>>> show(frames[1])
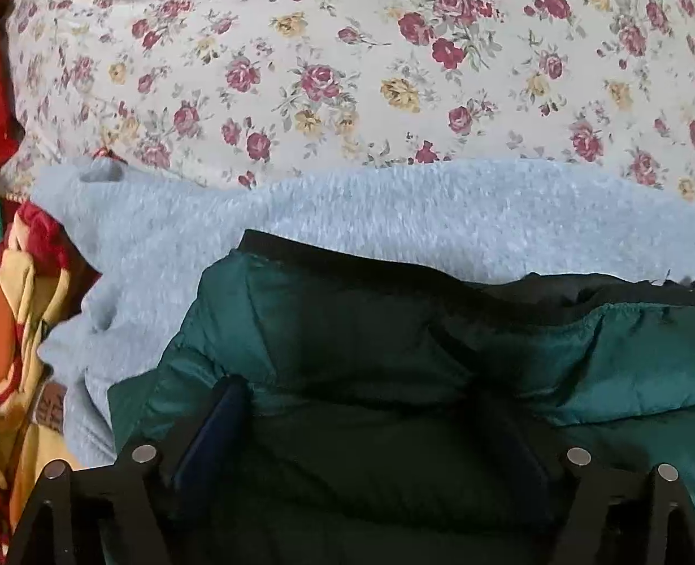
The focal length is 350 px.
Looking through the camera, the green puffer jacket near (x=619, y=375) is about nine centimetres away.
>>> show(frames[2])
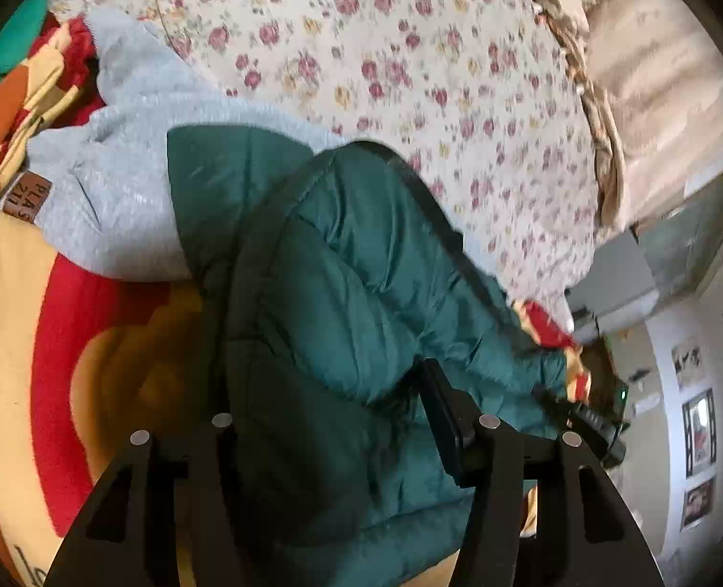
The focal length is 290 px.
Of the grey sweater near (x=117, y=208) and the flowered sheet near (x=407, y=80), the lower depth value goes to the grey sweater.
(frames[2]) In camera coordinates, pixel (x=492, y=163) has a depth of forty-four centimetres.
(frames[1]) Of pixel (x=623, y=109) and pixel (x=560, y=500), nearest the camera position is pixel (x=560, y=500).
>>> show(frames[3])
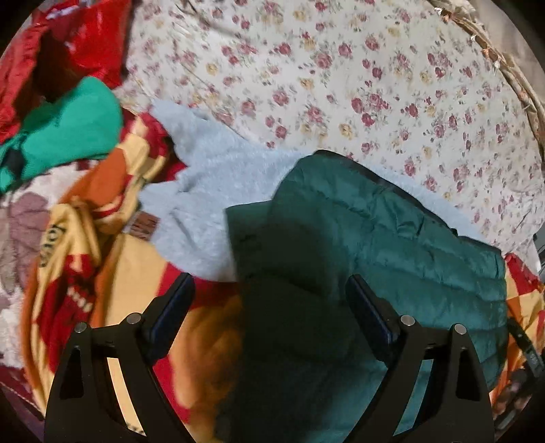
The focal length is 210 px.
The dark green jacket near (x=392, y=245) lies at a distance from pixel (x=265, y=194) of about seventeen centimetres.
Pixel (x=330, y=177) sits seventeen centimetres from the camera.
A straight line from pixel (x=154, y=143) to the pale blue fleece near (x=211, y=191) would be twelve centimetres long.
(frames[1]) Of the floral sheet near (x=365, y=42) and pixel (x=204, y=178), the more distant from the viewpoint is pixel (x=204, y=178).
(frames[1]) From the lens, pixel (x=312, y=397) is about eleven centimetres away.
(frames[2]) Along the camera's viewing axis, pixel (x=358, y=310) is twelve centimetres out.
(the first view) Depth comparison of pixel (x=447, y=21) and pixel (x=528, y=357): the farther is pixel (x=447, y=21).
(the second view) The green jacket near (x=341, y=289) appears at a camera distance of twelve centimetres.
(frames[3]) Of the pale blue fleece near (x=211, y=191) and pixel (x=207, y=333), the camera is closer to pixel (x=207, y=333).
